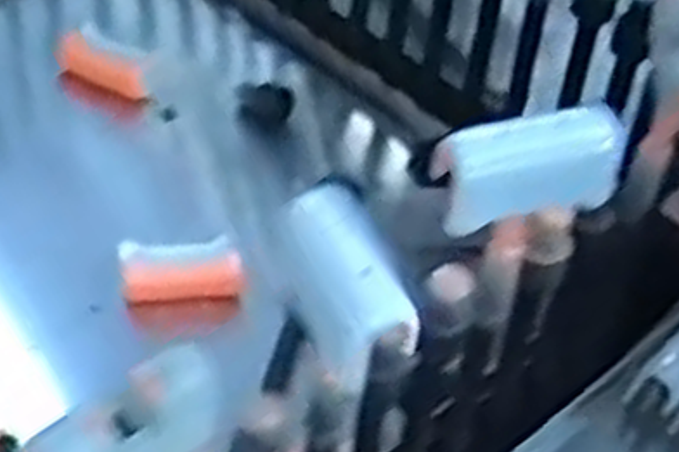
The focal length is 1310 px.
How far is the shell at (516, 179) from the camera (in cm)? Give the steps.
Edge pixels: (429, 173), (626, 133)
Real size ≈ 8.6 cm
Apparent size = √((626 - 429)² + (173 - 133)²) = 201 px
Depth = focal length × real size / apparent size = 1310 × 8.6 / 201 = 56.0 cm
